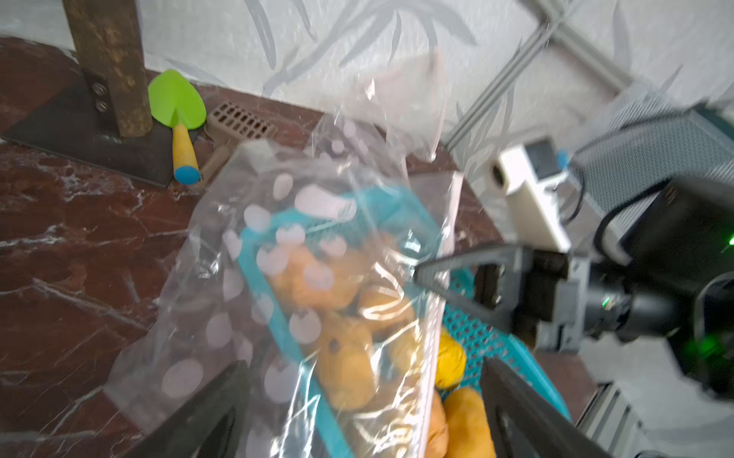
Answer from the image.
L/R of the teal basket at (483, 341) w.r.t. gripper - Right
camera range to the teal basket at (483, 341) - 13.8 inches
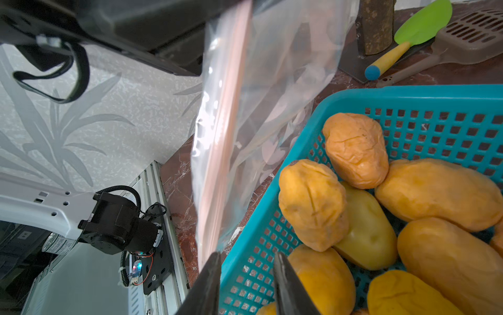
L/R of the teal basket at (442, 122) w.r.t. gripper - Right
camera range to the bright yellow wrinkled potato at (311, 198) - 6.2 inches
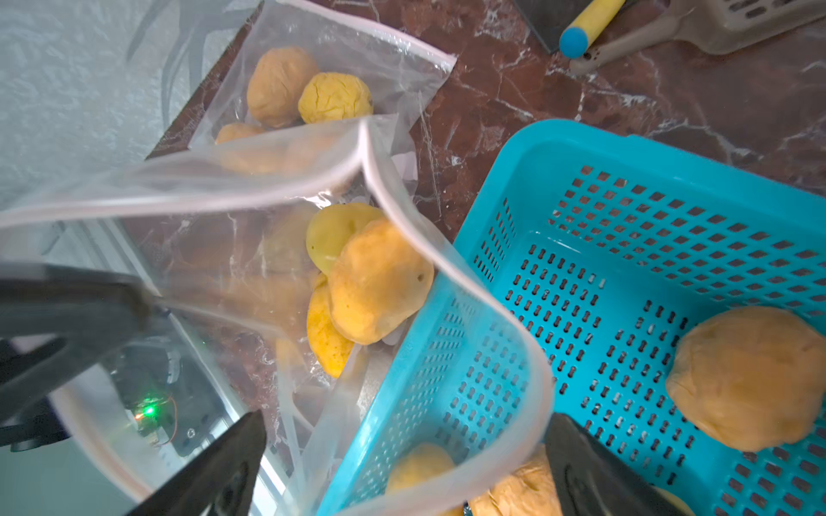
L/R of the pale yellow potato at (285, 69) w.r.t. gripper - Left
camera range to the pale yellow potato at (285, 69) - 12.3 inches
